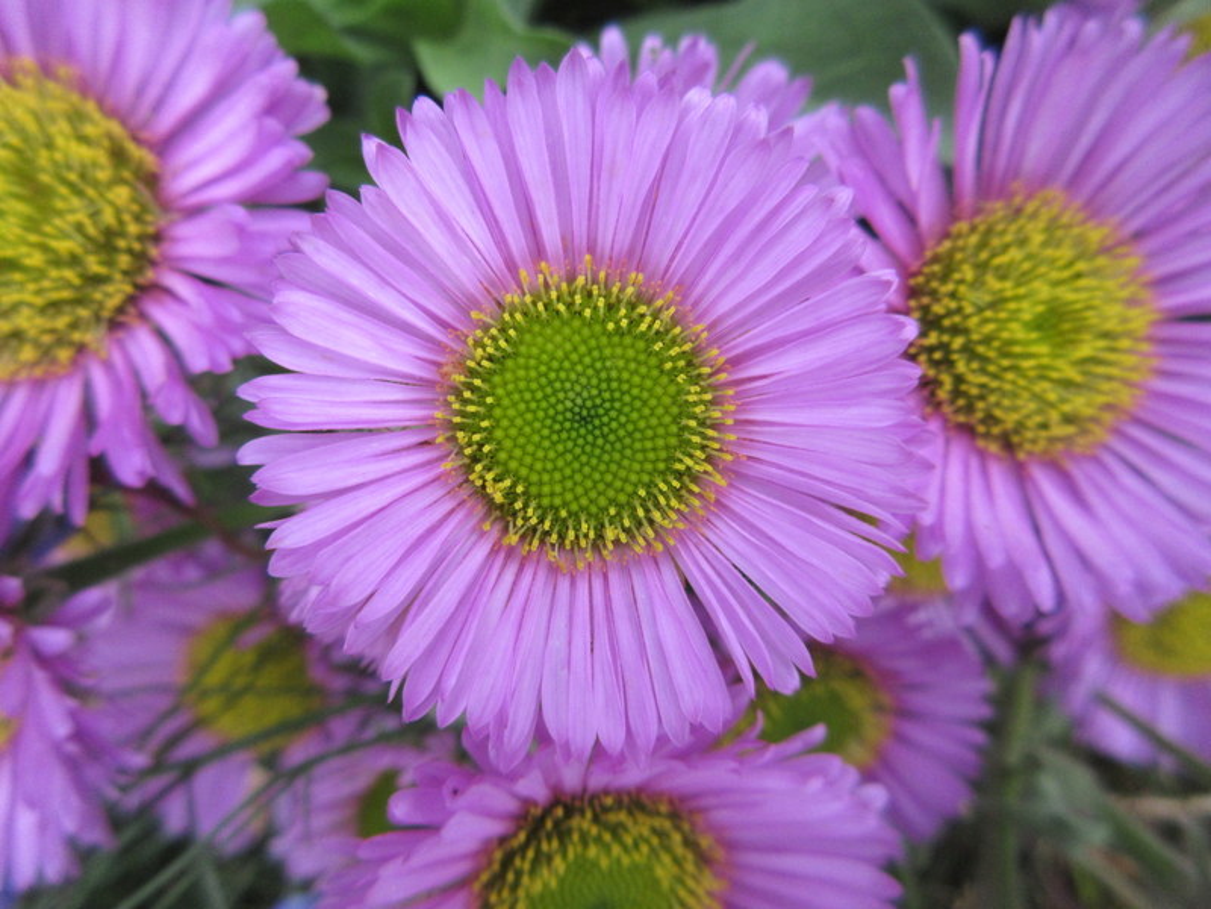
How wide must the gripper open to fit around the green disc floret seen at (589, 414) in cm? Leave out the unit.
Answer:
1.6
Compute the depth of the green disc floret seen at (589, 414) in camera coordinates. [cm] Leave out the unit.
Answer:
8.8
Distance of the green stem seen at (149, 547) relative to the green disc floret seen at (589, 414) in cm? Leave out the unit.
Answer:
3.2
